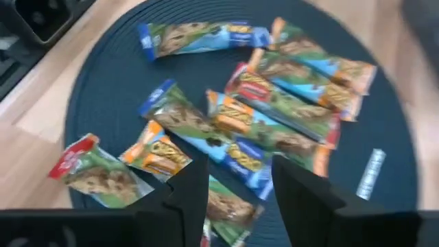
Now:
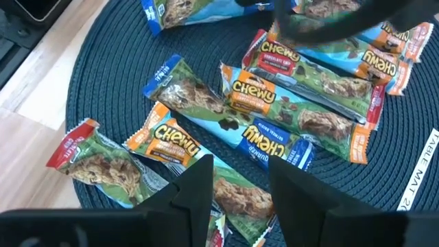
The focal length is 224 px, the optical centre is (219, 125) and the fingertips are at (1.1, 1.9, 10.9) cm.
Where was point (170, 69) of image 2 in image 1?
[164, 92]
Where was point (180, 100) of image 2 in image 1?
[172, 120]
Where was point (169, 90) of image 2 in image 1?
[162, 111]
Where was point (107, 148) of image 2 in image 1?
[106, 161]
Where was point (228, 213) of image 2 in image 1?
[212, 219]
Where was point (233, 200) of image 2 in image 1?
[217, 208]
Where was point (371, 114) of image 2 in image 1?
[330, 136]
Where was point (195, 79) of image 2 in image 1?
[186, 101]
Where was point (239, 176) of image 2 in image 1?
[222, 187]
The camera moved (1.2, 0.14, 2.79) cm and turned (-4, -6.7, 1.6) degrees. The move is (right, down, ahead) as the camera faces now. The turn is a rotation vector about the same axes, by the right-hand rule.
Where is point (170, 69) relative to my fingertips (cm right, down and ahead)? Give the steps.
Same point in image 1: (164, 92)
Lens distortion: small
With the camera's turn undone = (164, 92) rotated by (4, 6.7, -1.6) degrees = (190, 78)
Shift in x = 190 - 170 = 20 px
Pixels from centre = 190 - 219 = -29 px
Depth = (focal length × move right - pixels from centre × move ahead) / shift = (224 × 1.2 - (-29) × 2.79) / 20 = (268.8 - (-80.91)) / 20 = 349.71 / 20 = 17.5 cm
Right of the camera = (x - centre x) × depth / focal length = (170 - 219) × 17.5 / 224 = -3.8 cm
Down from the camera = (y - centre y) × depth / focal length = (69 - 125) × 17.5 / 224 = -4.4 cm
From the fingertips = (right, down, depth) - fingertips = (-3.8, -4.4, 17.5) - (1.1, 1.9, 10.9) = (-4.9, -6.3, 6.6) cm
Between the fingers? no
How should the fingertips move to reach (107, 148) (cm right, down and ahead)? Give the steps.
Same point in image 1: (106, 161)
Lens distortion: small
With the camera's turn undone = (106, 161) rotated by (4, 6.7, -1.6) degrees = (139, 146)
Shift in x = 139 - 107 = 32 px
Pixels from centre = 139 - 219 = -80 px
Depth = (focal length × move right - pixels from centre × move ahead) / shift = (224 × 1.2 - (-80) × 2.79) / 32 = (268.8 - (-223.2)) / 32 = 492 / 32 = 15.4 cm
Right of the camera = (x - centre x) × depth / focal length = (107 - 219) × 15.4 / 224 = -7.7 cm
Down from the camera = (y - centre y) × depth / focal length = (148 - 125) × 15.4 / 224 = 1.6 cm
From the fingertips = (right, down, depth) - fingertips = (-7.7, 1.6, 15.4) - (1.1, 1.9, 10.9) = (-8.8, -0.3, 4.5) cm
Between the fingers? no
